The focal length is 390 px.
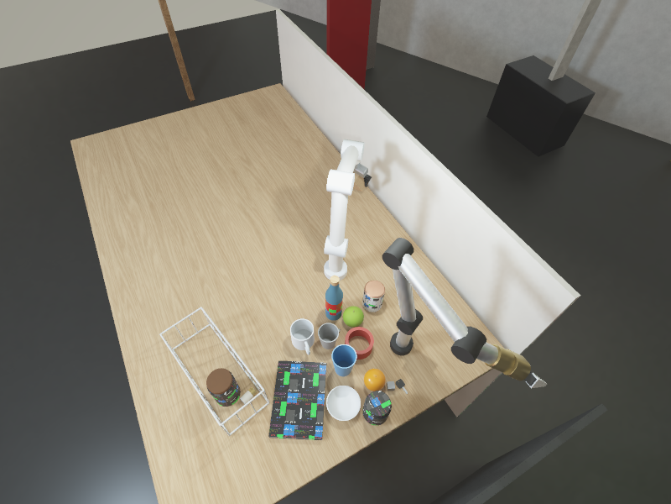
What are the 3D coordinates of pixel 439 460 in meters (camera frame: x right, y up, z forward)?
(0.497, -1.000, 1.893)

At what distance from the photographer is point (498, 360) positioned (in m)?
0.925

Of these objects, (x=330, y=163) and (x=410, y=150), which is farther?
(x=330, y=163)

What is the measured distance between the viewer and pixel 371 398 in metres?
1.176

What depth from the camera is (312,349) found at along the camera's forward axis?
136.9cm

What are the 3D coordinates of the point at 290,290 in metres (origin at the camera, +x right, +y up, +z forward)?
(-0.172, -0.146, 1.509)

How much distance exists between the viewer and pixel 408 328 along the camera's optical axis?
1200mm

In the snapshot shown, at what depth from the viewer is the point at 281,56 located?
224.7 cm

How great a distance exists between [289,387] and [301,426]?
0.408ft

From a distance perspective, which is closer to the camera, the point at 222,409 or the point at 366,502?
the point at 222,409

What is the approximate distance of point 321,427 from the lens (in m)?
1.202

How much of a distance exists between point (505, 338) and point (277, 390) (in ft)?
2.652

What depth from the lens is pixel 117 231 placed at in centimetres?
166.7

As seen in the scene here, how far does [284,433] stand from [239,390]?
199mm

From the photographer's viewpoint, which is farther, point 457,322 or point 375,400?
point 375,400

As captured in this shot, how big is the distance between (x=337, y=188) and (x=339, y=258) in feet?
1.061

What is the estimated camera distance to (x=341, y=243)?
1.391 m
